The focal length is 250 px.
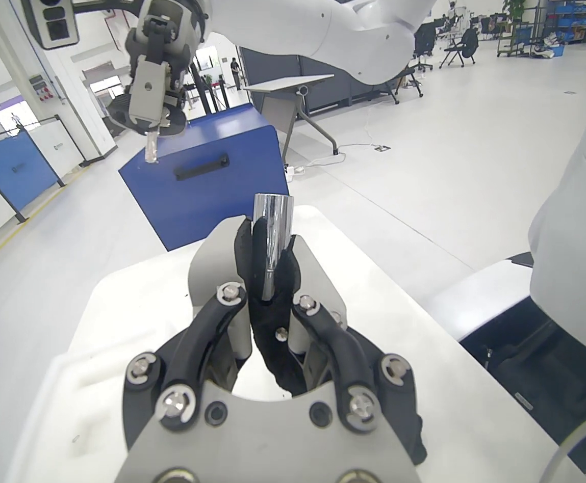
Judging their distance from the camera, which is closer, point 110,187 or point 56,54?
point 110,187

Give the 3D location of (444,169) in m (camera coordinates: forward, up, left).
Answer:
(1.964, 0.563, -1.186)

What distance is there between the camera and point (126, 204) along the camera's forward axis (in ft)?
8.56

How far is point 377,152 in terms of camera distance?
2.45 meters

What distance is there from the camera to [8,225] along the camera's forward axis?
9.253 ft

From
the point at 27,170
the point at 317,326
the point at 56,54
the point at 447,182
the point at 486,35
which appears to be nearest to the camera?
the point at 317,326

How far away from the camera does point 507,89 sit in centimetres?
330.2

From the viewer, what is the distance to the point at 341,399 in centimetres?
6.2

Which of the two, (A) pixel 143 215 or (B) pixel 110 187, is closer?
(A) pixel 143 215

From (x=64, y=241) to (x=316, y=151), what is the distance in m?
2.83

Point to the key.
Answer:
(152,149)

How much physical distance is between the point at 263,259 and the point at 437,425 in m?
0.28

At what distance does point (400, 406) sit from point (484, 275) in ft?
2.69

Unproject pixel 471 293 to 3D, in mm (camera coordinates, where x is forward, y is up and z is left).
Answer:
(665, -137, -472)

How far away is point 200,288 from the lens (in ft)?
0.29

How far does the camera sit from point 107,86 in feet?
17.18

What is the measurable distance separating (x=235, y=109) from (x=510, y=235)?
1.52 metres

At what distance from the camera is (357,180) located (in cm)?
207.5
